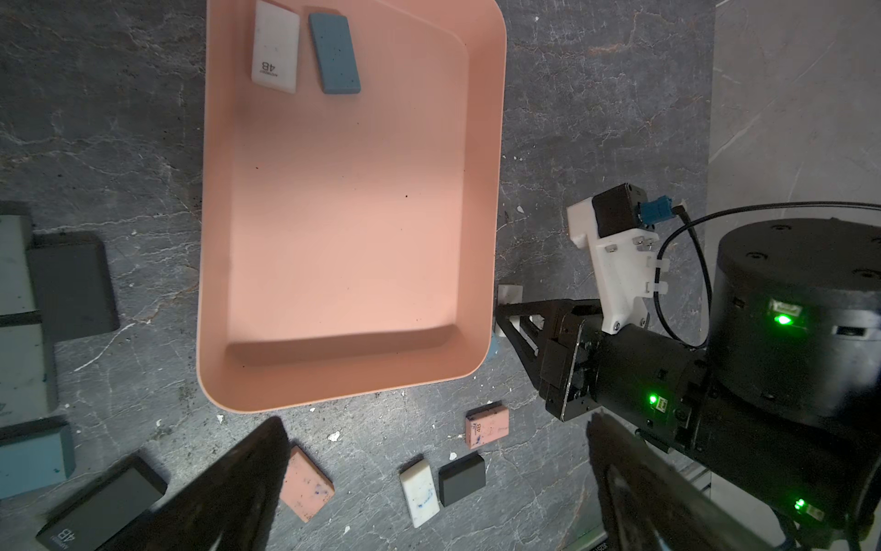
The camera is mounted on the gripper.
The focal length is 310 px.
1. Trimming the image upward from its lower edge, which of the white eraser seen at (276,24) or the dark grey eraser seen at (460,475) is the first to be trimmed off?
The dark grey eraser.
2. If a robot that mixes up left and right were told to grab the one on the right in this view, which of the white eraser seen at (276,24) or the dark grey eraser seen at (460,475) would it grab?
The white eraser.
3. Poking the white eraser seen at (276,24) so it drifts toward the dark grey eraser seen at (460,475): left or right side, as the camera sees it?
Left.
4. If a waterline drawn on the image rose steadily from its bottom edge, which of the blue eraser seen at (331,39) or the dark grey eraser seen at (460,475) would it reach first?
The dark grey eraser.
